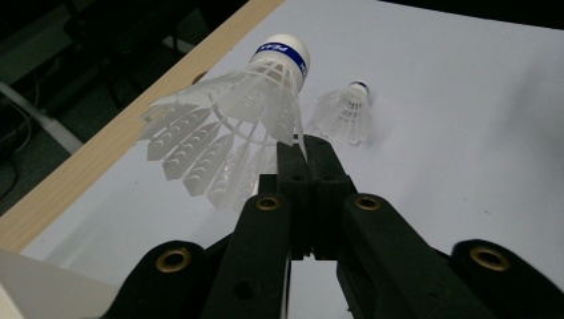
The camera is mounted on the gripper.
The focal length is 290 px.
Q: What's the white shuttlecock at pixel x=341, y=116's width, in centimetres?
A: 6 centimetres.
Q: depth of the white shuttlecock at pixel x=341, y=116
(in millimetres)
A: 337 millimetres.
